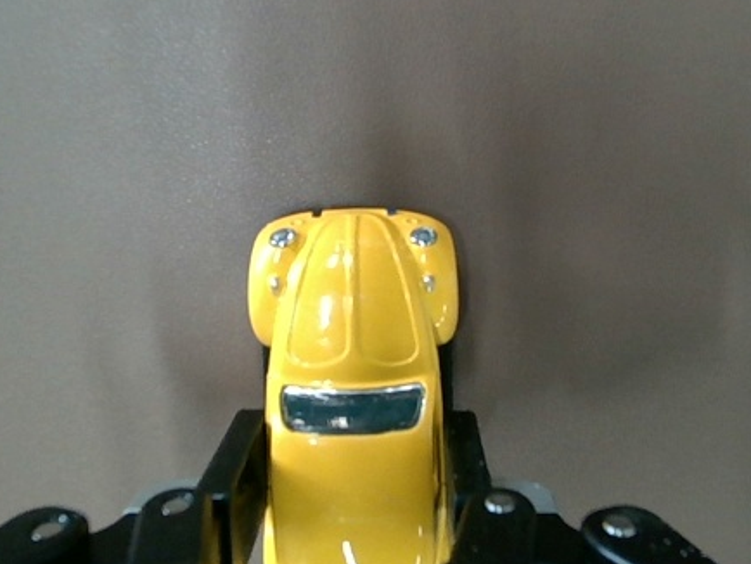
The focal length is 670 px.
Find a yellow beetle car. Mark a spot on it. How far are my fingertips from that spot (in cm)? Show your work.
Where the fingertips would meet: at (354, 446), depth ≈ 16.4 cm
Yellow beetle car: at (353, 296), depth ≈ 14.7 cm
Ahead = object depth - fingertip depth = 14.7 - 16.4 = -1.7 cm
Right of the fingertips ≈ 0.1 cm
Down from the fingertips ≈ -3.9 cm
Total distance = √(ahead² + right² + down²) = √((-1.7)² + 0.1² + (-3.9)²) = 4.3 cm
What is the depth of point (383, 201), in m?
0.168
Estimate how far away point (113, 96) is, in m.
0.163
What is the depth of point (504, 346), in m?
0.173
